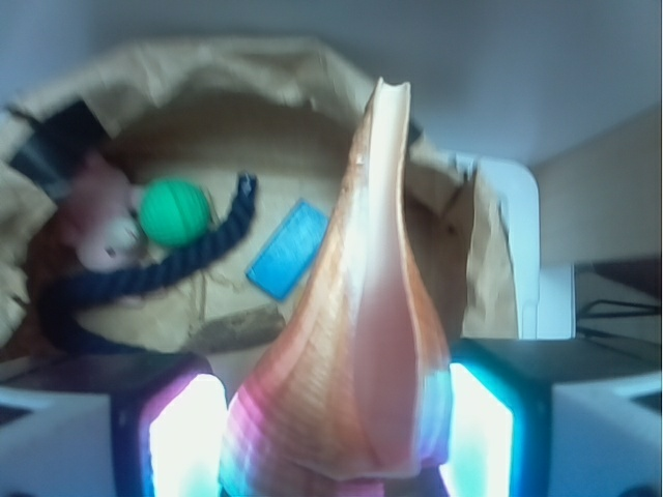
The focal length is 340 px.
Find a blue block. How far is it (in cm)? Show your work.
Position in the image: (290, 265)
Endpoints: (261, 290), (320, 211)
Span in pixels = √((320 − 261)² + (290 − 211)²) = 99 px
Physical span ≈ 6.3 cm
Distance from the camera = focal length × physical span ÷ span in pixels = 340 × 6.3 ÷ 99 = 21.6 cm
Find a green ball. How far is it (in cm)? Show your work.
Position in the image: (174, 213)
Endpoints: (139, 221), (210, 203)
Span in pixels = √((210 − 139)² + (221 − 203)²) = 73 px
Physical span ≈ 3.9 cm
Distance from the camera = focal length × physical span ÷ span in pixels = 340 × 3.9 ÷ 73 = 18.2 cm
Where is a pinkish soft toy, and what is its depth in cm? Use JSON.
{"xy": [104, 213], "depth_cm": 17.3}
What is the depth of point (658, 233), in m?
0.180
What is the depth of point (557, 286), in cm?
27.0
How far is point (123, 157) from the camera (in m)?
0.190
